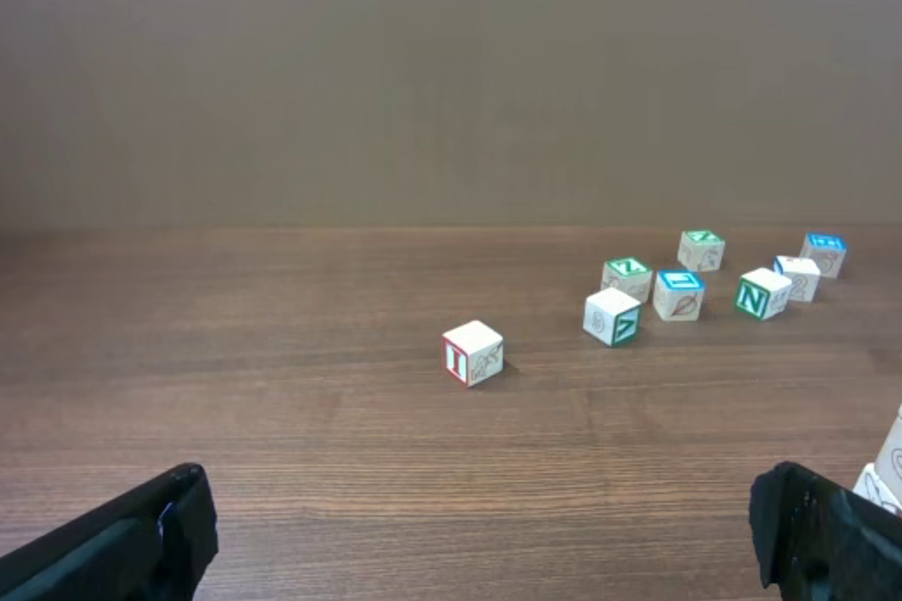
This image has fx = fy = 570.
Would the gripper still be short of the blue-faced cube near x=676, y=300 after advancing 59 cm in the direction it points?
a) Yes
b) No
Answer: b
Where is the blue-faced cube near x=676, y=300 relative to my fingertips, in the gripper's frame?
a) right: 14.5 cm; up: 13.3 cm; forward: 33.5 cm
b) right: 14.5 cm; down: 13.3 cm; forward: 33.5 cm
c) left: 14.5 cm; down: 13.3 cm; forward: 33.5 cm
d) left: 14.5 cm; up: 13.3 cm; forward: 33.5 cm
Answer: b
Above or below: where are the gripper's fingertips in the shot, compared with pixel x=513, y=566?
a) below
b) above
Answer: b
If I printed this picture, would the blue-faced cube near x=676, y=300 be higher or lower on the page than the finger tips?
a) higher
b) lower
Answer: a
